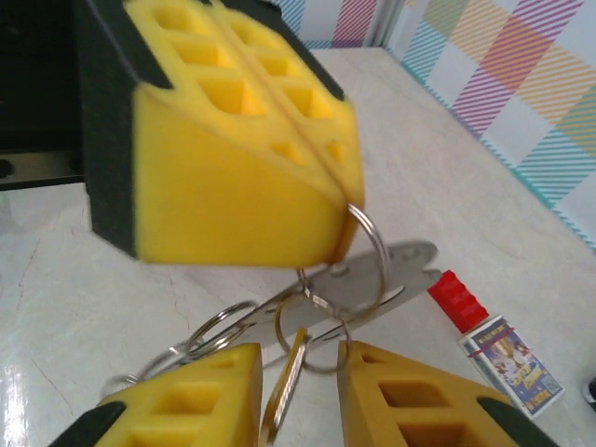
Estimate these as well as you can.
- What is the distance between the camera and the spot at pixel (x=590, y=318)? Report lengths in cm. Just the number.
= 44
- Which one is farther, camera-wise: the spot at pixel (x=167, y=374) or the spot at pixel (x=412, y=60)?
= spot at pixel (x=412, y=60)
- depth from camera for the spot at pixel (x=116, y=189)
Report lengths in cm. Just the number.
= 7
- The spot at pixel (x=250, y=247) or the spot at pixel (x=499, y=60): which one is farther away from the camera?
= spot at pixel (x=499, y=60)
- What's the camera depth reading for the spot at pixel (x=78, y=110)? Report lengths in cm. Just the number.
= 10
